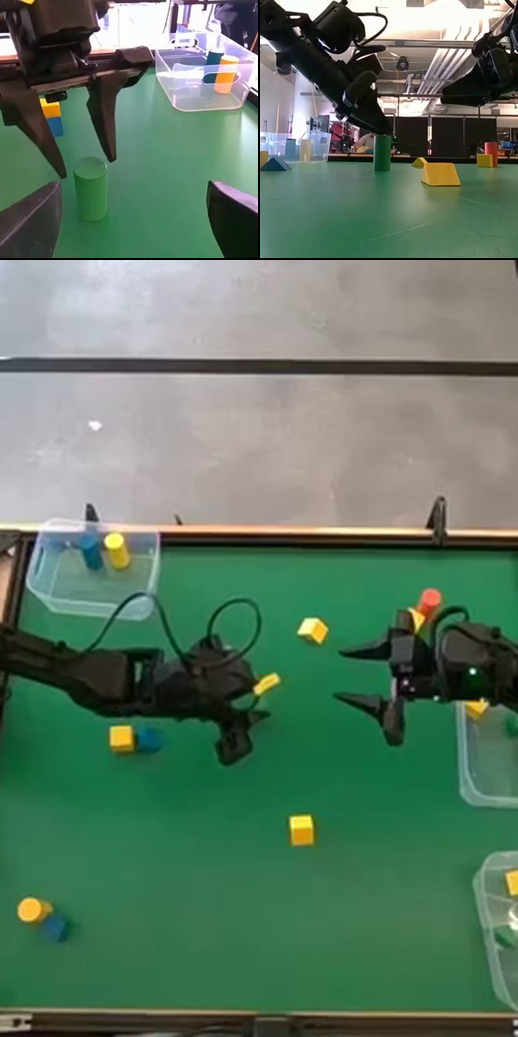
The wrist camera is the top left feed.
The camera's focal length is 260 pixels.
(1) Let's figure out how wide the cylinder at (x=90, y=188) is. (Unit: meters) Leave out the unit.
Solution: 0.029
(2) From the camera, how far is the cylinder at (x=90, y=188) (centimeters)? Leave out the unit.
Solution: 23.4
